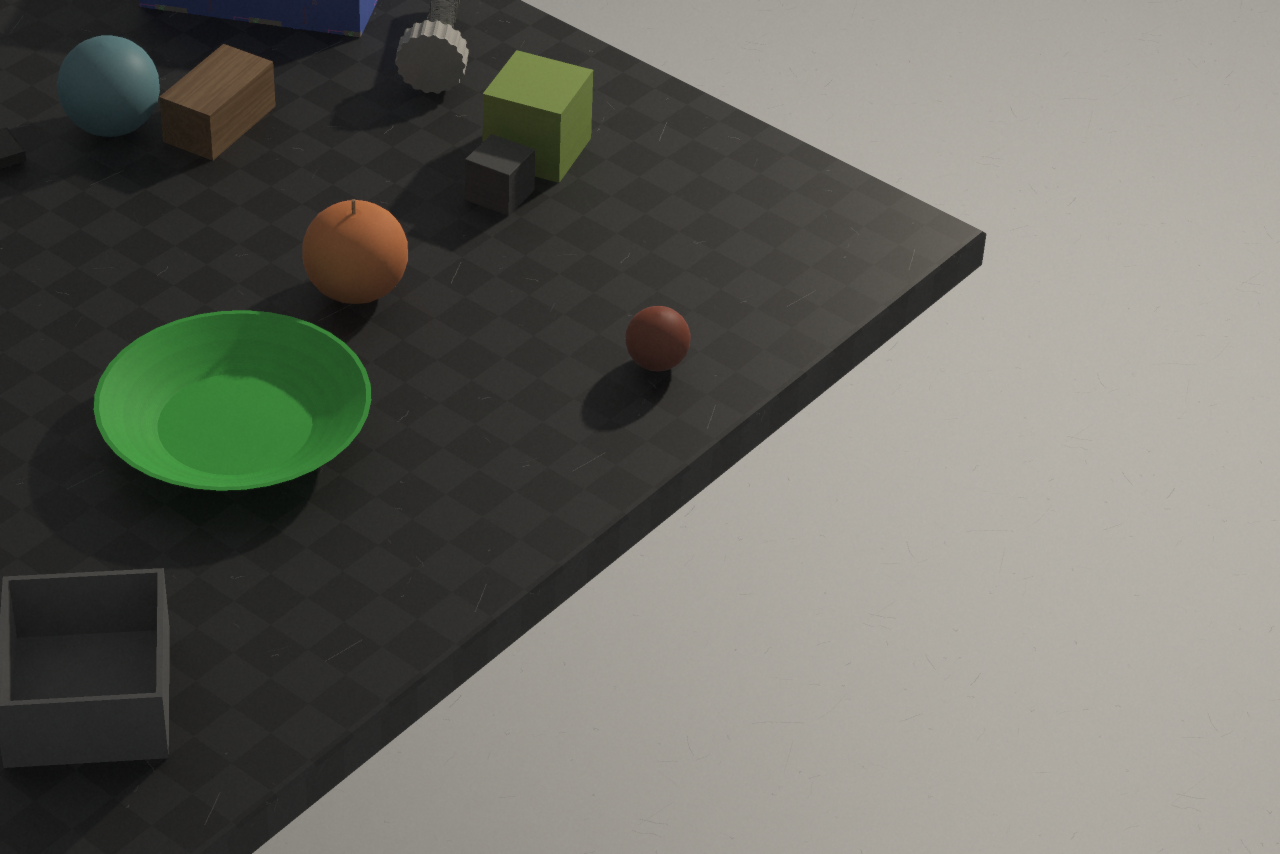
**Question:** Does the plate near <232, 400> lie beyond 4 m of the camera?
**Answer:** nope

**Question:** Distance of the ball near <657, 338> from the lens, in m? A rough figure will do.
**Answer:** approximately 1.8 m

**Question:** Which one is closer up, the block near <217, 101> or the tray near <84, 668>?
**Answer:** the tray

